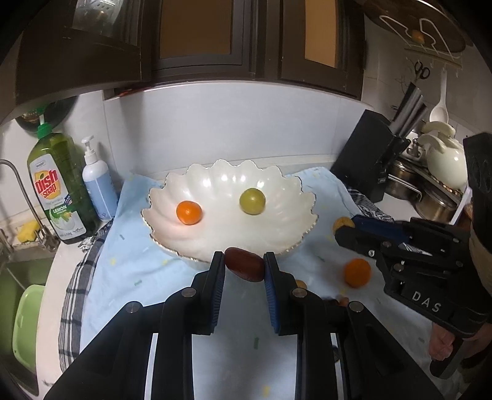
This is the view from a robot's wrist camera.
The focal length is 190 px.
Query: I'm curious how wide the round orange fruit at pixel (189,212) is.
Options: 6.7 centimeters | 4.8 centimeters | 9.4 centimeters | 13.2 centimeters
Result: 4.8 centimeters
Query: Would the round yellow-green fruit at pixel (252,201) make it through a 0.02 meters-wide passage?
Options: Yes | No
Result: No
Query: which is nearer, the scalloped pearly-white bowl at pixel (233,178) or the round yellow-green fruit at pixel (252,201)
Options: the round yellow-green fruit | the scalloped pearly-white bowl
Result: the round yellow-green fruit
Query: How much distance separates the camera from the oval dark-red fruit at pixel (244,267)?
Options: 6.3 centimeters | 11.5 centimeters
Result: 11.5 centimeters
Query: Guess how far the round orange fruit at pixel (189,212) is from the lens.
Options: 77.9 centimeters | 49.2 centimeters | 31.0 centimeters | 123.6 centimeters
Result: 31.0 centimeters
